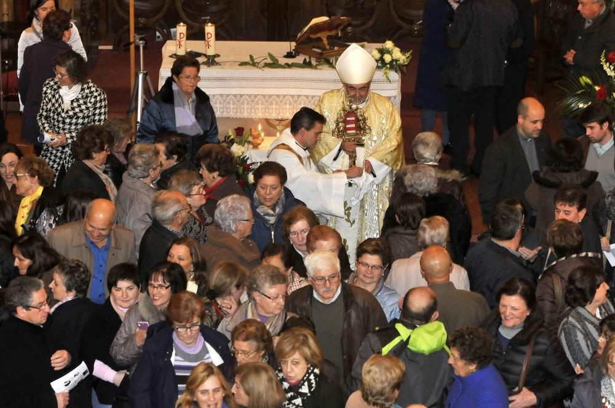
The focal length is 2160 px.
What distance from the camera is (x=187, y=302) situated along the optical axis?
1059 cm

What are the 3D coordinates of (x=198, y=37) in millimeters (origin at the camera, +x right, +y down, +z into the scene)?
(-1506, -2317, 29945)

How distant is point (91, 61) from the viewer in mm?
28619

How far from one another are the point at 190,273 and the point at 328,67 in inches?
295

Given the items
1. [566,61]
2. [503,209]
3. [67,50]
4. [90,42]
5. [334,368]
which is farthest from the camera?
[90,42]

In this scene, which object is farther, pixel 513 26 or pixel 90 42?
pixel 90 42

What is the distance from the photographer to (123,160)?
1578 cm

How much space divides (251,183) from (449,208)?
2716 millimetres

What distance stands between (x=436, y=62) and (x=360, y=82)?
5938 mm

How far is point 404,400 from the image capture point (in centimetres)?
1069

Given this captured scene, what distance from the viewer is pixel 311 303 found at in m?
11.5

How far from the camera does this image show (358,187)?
53.5 feet

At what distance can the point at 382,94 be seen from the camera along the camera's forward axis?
19189mm

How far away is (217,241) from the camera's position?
42.4ft

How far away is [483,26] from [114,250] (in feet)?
24.5

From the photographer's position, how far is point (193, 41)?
21617 millimetres

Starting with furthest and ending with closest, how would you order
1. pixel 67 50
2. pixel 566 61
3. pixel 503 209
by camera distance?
pixel 566 61, pixel 67 50, pixel 503 209

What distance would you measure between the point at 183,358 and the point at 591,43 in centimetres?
891

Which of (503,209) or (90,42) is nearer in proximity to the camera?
(503,209)

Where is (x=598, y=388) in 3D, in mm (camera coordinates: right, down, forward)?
(1443, 913, 10697)

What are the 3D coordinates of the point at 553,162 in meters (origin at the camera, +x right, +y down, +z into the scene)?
(1.69, -0.29, 14.85)

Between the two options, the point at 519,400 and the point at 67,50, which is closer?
the point at 519,400

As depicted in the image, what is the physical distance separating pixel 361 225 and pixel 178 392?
6.31m
